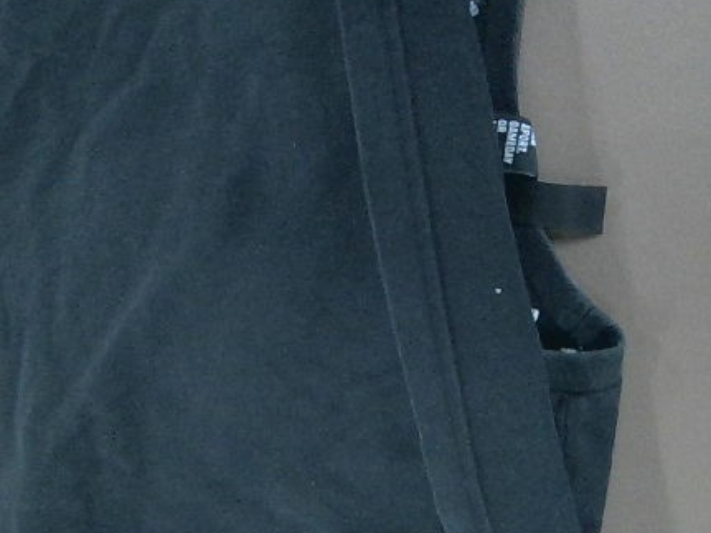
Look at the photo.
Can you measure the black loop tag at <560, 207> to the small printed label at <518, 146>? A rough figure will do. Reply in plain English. Looks like 3 centimeters.
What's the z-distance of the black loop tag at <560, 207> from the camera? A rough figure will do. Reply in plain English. 27 centimeters.
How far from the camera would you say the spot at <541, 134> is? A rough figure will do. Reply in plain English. Somewhere near 28 centimeters.
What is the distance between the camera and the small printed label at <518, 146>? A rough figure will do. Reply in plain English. Roughly 27 centimeters from the viewpoint.
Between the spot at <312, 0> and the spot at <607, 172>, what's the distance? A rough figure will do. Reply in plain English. Best guess: 13 centimeters.
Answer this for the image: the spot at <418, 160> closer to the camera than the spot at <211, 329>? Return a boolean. true
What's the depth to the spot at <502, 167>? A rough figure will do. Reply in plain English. 27 centimeters or so.
